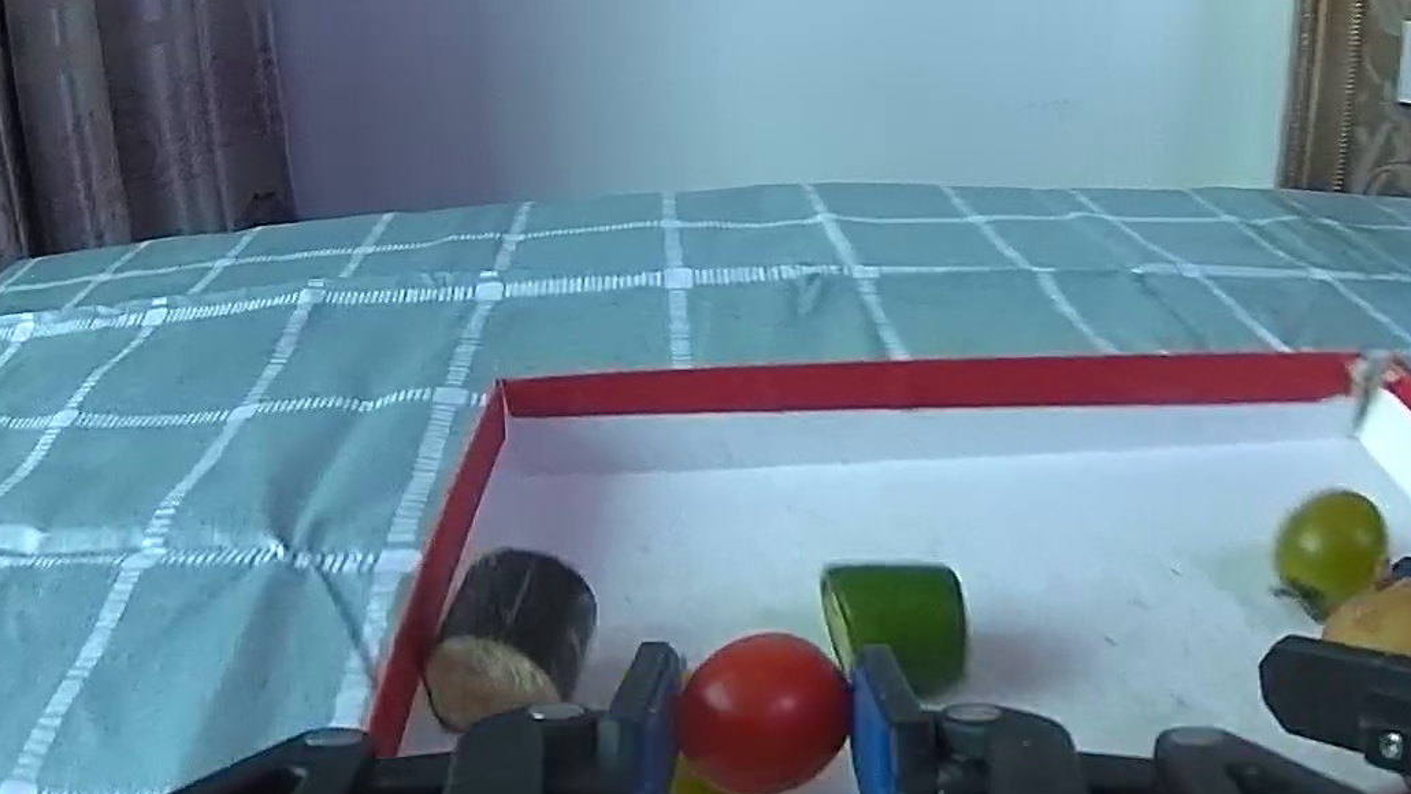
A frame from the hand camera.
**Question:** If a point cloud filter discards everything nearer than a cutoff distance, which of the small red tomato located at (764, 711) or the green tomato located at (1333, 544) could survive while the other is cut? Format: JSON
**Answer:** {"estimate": "the green tomato"}

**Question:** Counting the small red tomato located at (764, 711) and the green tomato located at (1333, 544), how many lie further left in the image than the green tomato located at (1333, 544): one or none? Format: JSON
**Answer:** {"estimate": "one"}

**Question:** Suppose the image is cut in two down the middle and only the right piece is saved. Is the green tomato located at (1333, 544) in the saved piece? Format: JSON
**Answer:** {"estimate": "yes"}

